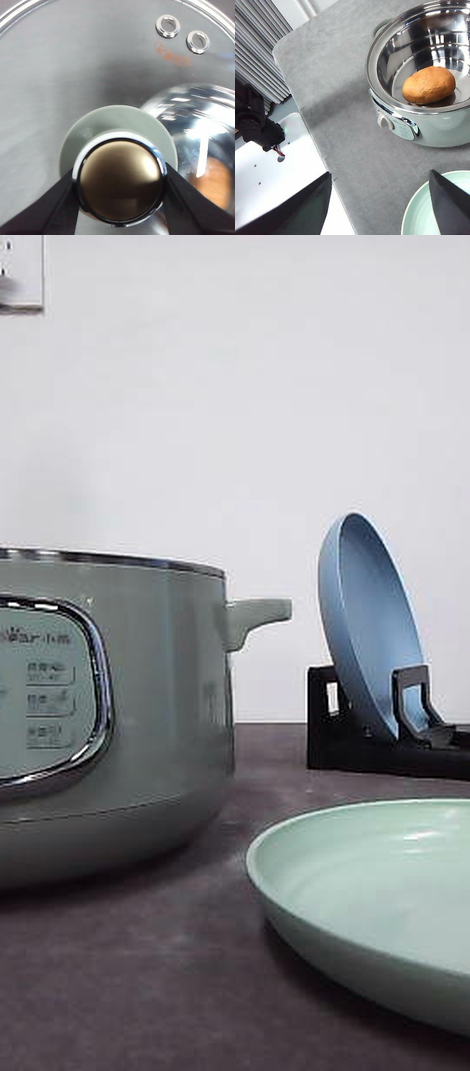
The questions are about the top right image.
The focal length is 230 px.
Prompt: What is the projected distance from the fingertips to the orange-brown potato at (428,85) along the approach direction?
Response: about 28.2 cm

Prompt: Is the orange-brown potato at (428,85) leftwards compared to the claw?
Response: no

